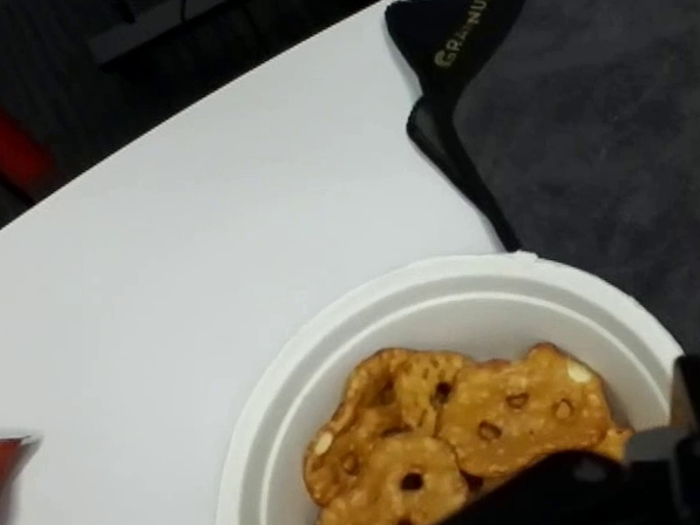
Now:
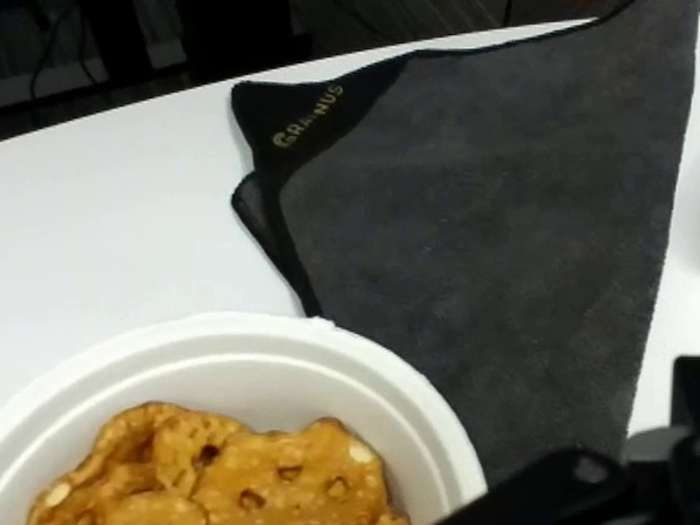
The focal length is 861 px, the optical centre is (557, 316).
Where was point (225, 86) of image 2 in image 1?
[378, 9]
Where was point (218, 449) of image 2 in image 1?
[450, 386]
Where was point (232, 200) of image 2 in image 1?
[408, 130]
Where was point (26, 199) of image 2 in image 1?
[227, 160]
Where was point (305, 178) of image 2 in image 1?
[473, 97]
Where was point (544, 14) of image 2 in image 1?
out of view
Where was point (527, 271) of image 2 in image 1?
out of view
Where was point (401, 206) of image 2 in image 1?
[571, 111]
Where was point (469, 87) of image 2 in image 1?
out of view
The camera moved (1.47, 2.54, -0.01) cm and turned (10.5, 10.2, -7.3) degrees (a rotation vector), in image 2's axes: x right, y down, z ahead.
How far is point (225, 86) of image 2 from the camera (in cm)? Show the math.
Same point in image 1: (378, 9)
Lens distortion: small
Without the rotation = (378, 9) rotated by (-10.5, -10.2, 7.3) degrees = (255, 138)
Shift in y = 138 − 86 = 52 px
Pixels from centre = 138 − 316 = -178 px
Depth = (focal length × move down − pixels from centre × move ahead) ÷ shift = (861 × 2.54 − (-178) × (-0.01)) ÷ 52 = (2186.94 − 1.78) ÷ 52 = 2185.16 ÷ 52 = 42.0 cm
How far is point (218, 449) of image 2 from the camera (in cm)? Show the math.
Same point in image 1: (450, 386)
Lens distortion: small
Without the rotation = (450, 386) rotated by (-10.5, -10.2, 7.3) degrees = (264, 530)
Shift in y = 530 − 449 = 81 px
Pixels from centre = 530 − 316 = 214 px
Depth = (focal length × move down − pixels from centre × move ahead) ÷ shift = (861 × 2.54 − 214 × (-0.01)) ÷ 81 = (2186.94 − (-2.14)) ÷ 81 = 2189.08 ÷ 81 = 27.0 cm
